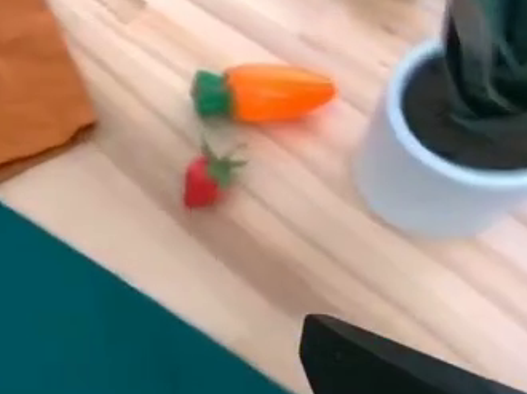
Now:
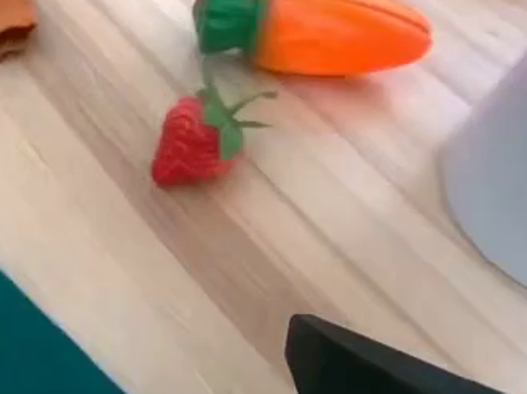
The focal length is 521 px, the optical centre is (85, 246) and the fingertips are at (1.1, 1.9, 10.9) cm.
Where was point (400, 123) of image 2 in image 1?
[326, 140]
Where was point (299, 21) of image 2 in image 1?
[255, 94]
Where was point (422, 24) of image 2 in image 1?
[327, 83]
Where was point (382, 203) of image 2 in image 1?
[320, 196]
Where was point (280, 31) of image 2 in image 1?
[245, 101]
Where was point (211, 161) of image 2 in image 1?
[217, 193]
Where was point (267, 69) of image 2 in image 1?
[241, 121]
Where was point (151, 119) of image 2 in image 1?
[176, 165]
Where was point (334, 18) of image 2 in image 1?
[276, 90]
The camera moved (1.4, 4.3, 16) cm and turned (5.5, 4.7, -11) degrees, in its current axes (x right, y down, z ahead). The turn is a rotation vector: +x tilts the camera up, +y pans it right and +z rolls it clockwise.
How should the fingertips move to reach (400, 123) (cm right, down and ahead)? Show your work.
Same point in image 1: (326, 140)
Lens distortion: small
With the camera's turn undone = (326, 140) rotated by (-5.5, -4.7, 11) degrees = (284, 235)
Parallax in x = 284 - 400 = -116 px
Pixels from centre = 284 - 85 = 199 px
Depth = (focal length · move right - pixels from centre · move ahead) / parallax = (521 · 1.4 - 199 · 16) / (-116) = (729.4 - 3184) / (-116) = -2454.6 / (-116) = 21.2 cm
Right of the camera = (x - centre x) · depth / focal length = (400 - 85) · 21.2 / 521 = 12.8 cm
Down from the camera = (y - centre y) · depth / focal length = (123 - 246) · 21.2 / 521 = -5.0 cm
From the fingertips = (right, down, depth) - fingertips = (12.8, -5.0, 21.2) - (1.1, 1.9, 10.9) = (11.7, -6.9, 10.3) cm
Between the fingers? no
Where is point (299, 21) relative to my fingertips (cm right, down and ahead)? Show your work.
Same point in image 1: (255, 94)
Lens distortion: small
With the camera's turn undone = (255, 94) rotated by (-5.5, -4.7, 11) degrees = (226, 179)
Parallax in y = 179 - 21 = 158 px
Pixels from centre = 179 - 246 = -67 px
Depth = (focal length · move down - pixels from centre · move ahead) / parallax = (521 · 4.3 - (-67) · 16) / 158 = (2240.3 - (-1072)) / 158 = 3312.3 / 158 = 21.0 cm
Right of the camera = (x - centre x) · depth / focal length = (299 - 85) · 21.0 / 521 = 8.6 cm
Down from the camera = (y - centre y) · depth / focal length = (21 - 246) · 21.0 / 521 = -9.1 cm
From the fingertips = (right, down, depth) - fingertips = (8.6, -9.1, 21.0) - (1.1, 1.9, 10.9) = (7.5, -11.0, 10.1) cm
Between the fingers? no
